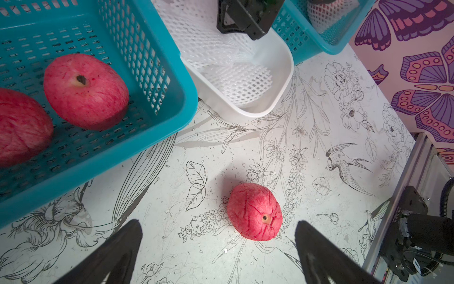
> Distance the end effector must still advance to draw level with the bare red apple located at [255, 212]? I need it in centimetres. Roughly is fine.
around 7 cm
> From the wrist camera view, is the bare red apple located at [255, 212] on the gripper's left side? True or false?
false
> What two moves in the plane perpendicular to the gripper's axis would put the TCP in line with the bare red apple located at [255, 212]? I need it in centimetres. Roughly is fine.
right 4 cm / down 7 cm
